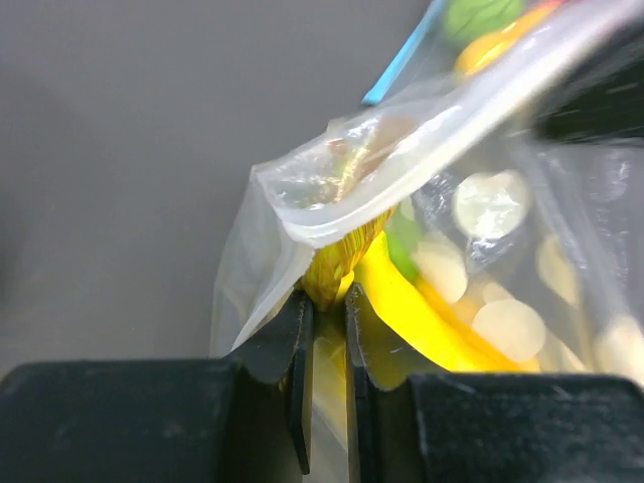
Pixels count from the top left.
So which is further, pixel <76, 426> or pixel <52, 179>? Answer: Farther: pixel <52, 179>
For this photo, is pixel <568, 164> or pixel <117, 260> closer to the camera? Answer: It looks like pixel <117, 260> is nearer.
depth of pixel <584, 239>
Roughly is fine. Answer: That's 13 inches.
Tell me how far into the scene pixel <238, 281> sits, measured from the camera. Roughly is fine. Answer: The depth is 11 inches.
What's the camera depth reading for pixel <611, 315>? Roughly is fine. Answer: Around 12 inches.
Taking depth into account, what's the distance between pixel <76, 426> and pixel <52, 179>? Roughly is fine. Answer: I'd say 13 inches.
